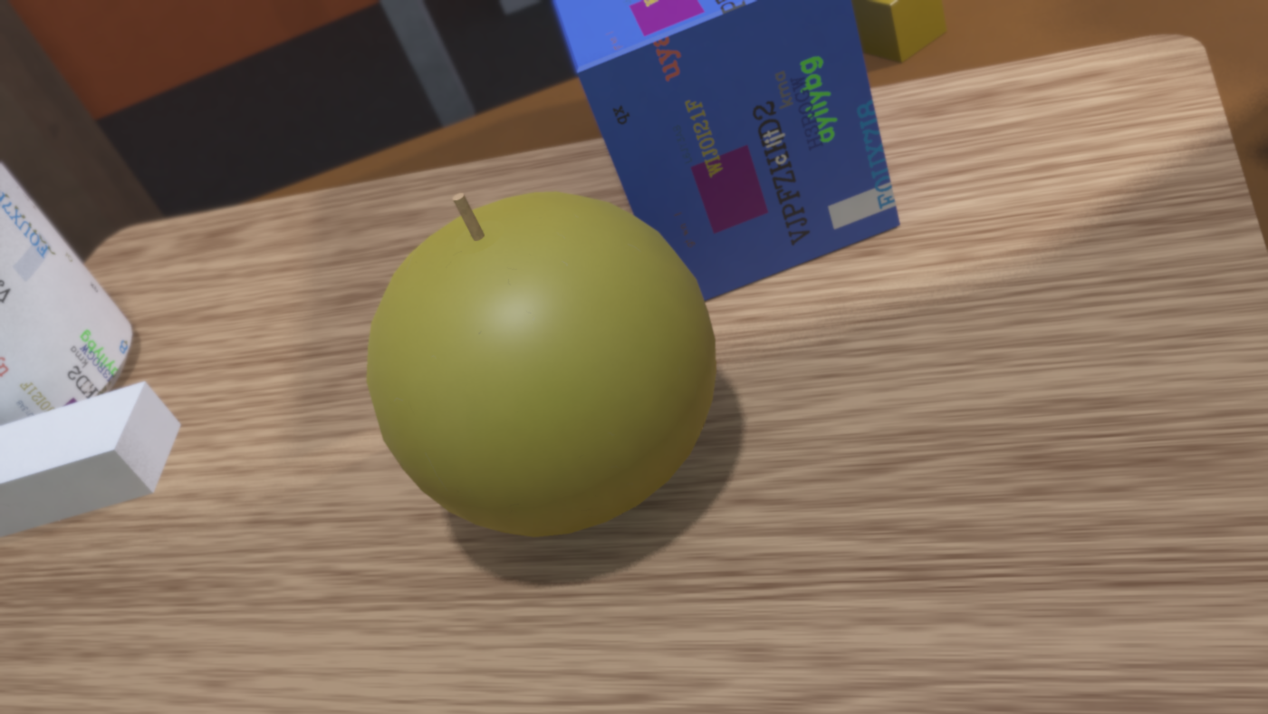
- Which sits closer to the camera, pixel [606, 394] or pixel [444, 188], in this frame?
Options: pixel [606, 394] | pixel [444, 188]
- pixel [606, 394]
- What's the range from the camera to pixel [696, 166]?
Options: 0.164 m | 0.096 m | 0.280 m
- 0.280 m
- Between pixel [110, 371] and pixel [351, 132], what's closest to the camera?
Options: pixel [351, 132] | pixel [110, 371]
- pixel [110, 371]
